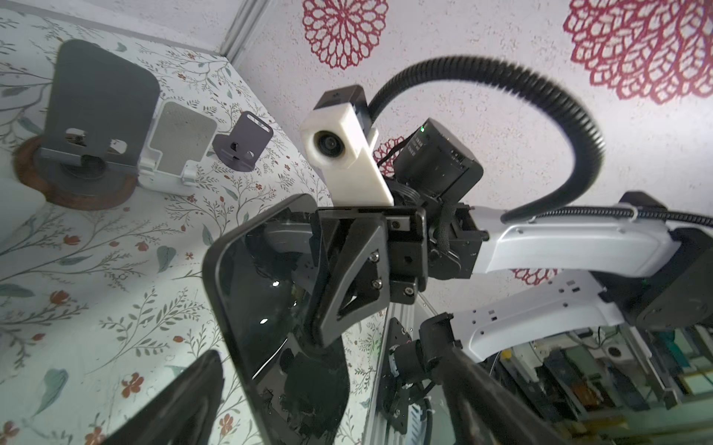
How far would the fingers have to move in a straight line to touch the small purple stand at (243, 142)? Report lengths in mm. Format: JSON

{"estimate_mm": 407}

The white stand at (177, 150) right of the gripper? Format: JSON

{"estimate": false}

For alignment with the grey stand at (97, 115), is a rightward move of the end effector required? Format: JSON

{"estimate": false}

Looking at the wrist camera feed, what's the up/down separation between the white stand at (177, 150) and the gripper's pointing line? Report lengths in mm. Format: JSON Positive means up.

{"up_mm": 19}

